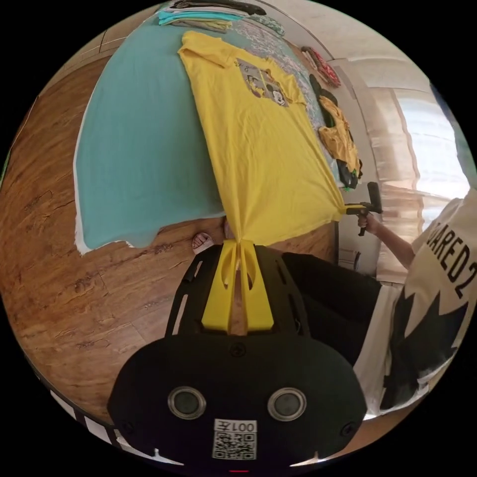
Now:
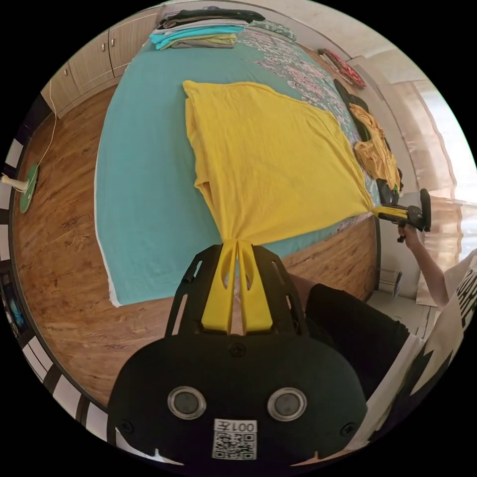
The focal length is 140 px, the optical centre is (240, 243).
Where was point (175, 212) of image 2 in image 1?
[163, 141]
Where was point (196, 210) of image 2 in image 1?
[183, 142]
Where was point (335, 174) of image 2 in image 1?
[301, 142]
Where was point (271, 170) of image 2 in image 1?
[248, 125]
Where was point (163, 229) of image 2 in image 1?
[149, 155]
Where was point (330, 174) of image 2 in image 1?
[296, 141]
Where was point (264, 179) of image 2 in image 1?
[243, 129]
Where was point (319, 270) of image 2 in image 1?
[283, 245]
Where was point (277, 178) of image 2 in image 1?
[253, 132]
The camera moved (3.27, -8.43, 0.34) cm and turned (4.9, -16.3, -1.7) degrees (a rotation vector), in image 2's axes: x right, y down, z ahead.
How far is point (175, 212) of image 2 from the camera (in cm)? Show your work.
Same point in image 1: (163, 141)
Lens distortion: too large to triangulate
Estimated depth ≈ 17.3 cm
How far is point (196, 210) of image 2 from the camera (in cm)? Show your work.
Same point in image 1: (183, 142)
Lens distortion: too large to triangulate
Estimated depth ≈ 18.1 cm
